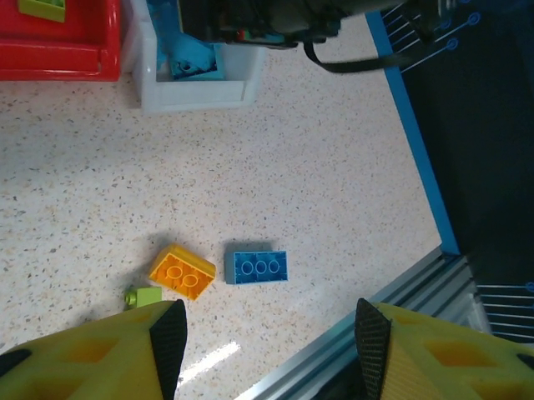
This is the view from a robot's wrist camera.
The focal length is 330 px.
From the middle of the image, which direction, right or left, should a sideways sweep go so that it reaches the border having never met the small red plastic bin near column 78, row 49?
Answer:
right
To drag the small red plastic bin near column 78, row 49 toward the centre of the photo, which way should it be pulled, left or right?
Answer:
right
